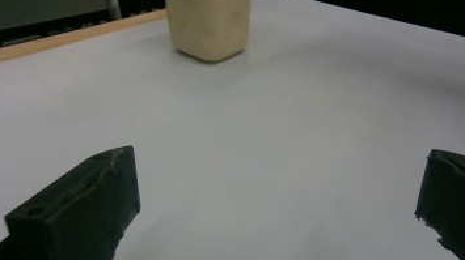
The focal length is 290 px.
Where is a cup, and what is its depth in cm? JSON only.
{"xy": [208, 22], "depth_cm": 31.5}
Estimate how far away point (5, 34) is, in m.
1.400
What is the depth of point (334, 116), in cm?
28.4
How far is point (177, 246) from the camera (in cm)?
16.9
